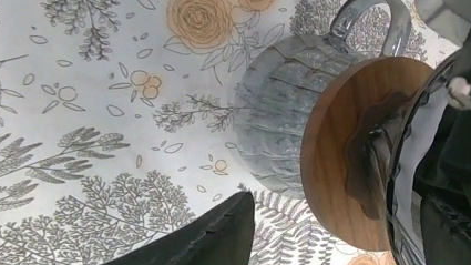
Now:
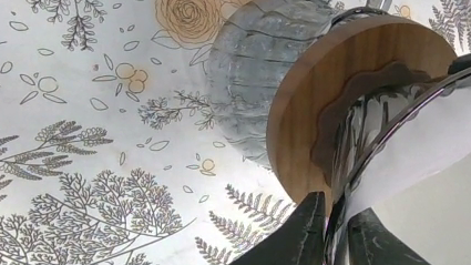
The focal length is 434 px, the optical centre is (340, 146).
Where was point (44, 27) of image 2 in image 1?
[62, 39]
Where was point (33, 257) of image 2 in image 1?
[60, 254]
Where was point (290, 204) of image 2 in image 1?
[301, 203]
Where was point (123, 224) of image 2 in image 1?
[141, 223]
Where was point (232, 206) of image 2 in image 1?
hidden
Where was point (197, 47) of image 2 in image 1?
[208, 51]
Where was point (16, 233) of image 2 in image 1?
[43, 232]
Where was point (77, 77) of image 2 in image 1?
[94, 85]
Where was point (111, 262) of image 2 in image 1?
hidden
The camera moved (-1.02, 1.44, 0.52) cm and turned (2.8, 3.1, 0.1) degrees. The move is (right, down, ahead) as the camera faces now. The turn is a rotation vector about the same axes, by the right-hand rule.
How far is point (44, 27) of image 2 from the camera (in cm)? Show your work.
Match in image 1: (62, 39)
Lens distortion: small
Without the rotation = (62, 39) rotated by (-2.8, -3.1, -0.1) degrees = (31, 58)
Parallax in y = 58 - 27 = 31 px
Pixels from centre = 58 - 146 = -88 px
Depth = (focal length * move down - pixels from centre * move ahead) / parallax = (434 * 1.44 - (-88) * 0.52) / 31 = (624.96 - (-45.76)) / 31 = 670.72 / 31 = 21.6 cm
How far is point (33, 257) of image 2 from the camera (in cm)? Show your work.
Match in image 1: (60, 254)
Lens distortion: too large to triangulate
Depth ~ 21.8 cm
